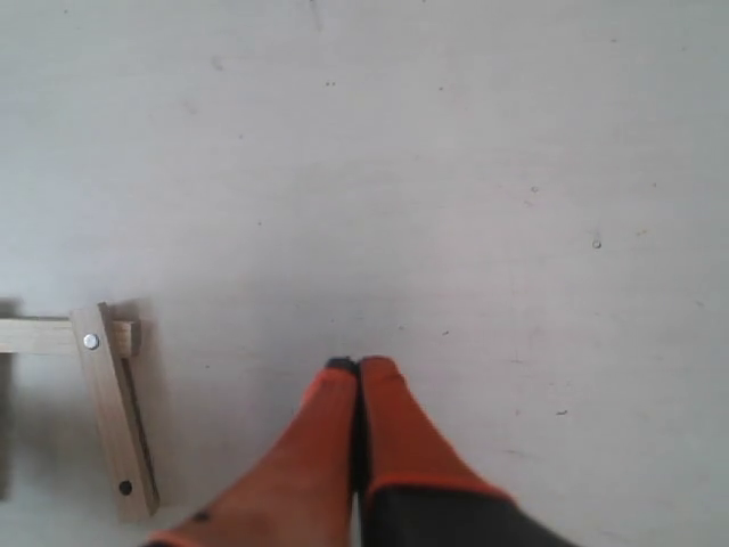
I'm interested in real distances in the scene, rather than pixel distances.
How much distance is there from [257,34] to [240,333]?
5.97 inches

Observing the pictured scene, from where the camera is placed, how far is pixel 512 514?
2.61 inches

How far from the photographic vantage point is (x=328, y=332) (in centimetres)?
27.8

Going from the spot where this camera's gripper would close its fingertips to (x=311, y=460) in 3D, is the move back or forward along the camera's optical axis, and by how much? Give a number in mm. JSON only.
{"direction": "back", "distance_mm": 43}

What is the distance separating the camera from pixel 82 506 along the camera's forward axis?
0.30 meters

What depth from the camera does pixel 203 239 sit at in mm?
289

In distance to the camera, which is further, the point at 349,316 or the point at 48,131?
the point at 48,131

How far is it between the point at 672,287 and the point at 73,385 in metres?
0.30

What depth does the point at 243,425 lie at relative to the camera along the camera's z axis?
11.20 inches

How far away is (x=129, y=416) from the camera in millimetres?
285

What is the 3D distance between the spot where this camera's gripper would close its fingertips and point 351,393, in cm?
2.3

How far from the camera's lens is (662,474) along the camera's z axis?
0.25 meters

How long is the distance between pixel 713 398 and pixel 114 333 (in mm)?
285

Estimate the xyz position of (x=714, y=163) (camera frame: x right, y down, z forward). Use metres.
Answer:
(0.156, -0.038, 0.251)

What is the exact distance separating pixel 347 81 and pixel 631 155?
13.7 cm

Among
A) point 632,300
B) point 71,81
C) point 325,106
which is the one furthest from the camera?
point 71,81

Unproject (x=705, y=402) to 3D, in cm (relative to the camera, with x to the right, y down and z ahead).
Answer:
(15.1, 6.8, 25.1)

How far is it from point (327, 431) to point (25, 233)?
11.19 inches

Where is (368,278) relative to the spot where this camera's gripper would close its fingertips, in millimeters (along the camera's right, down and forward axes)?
(3, -18, 155)

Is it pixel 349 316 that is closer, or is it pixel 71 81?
pixel 349 316

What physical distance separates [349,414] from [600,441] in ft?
0.68

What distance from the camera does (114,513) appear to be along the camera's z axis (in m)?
0.29

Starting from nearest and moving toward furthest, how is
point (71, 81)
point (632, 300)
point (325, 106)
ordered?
point (632, 300), point (325, 106), point (71, 81)

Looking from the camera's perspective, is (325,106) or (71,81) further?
(71,81)

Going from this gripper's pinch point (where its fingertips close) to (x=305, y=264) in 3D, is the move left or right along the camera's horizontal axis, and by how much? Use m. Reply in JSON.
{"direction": "left", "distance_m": 0.028}

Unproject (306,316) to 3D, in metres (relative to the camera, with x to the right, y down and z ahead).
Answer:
(-0.028, 0.033, 0.280)

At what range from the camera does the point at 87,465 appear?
29.7cm
